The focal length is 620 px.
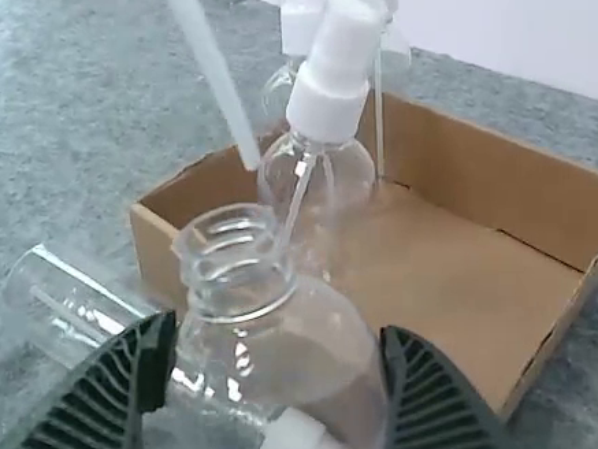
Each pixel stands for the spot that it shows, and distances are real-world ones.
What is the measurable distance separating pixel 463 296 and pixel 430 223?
49mm

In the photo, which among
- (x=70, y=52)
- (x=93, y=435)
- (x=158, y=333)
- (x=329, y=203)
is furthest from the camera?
(x=70, y=52)

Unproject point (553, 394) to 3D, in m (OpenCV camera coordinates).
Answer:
(0.100, 0.067, 0.251)

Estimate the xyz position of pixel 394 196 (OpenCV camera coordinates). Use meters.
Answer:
(0.052, -0.015, 0.338)

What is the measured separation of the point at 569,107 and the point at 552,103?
0.038 feet

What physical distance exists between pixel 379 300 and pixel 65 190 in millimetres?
183

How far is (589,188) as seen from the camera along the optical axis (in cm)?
26.9

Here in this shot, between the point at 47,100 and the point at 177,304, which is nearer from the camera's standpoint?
the point at 177,304

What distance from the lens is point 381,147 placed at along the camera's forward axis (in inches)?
13.07

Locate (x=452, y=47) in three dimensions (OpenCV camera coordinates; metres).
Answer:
(0.117, -0.135, 0.474)

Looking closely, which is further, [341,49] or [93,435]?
[341,49]

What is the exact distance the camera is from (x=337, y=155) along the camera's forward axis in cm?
20.6

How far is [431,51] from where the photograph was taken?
48.3 cm

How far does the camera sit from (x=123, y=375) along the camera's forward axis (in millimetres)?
106

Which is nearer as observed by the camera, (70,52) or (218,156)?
(218,156)

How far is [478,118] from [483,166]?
0.393 ft

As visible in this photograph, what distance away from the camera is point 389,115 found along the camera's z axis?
0.322 m

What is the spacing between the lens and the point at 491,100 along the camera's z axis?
427mm

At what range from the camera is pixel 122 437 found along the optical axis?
93mm

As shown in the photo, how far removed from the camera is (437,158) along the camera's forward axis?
12.48 inches

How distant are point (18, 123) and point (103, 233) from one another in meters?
0.125

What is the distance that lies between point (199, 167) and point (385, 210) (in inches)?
4.07

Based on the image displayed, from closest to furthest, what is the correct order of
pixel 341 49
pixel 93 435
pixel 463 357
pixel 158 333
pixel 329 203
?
pixel 93 435, pixel 158 333, pixel 341 49, pixel 329 203, pixel 463 357
